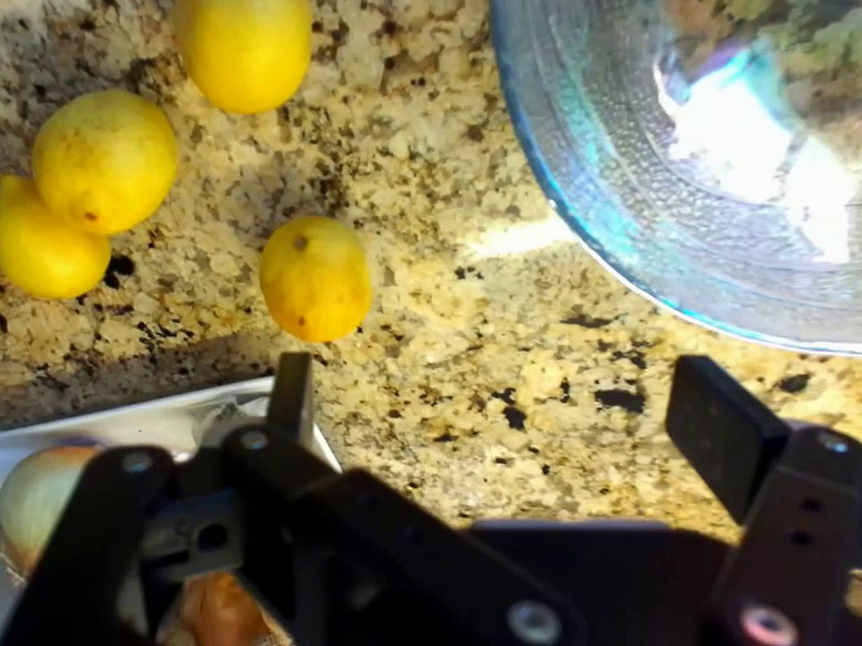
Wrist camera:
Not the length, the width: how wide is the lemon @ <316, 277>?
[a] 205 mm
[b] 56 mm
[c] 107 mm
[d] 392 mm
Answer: b
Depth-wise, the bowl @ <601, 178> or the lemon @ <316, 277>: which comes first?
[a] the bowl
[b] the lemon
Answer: a
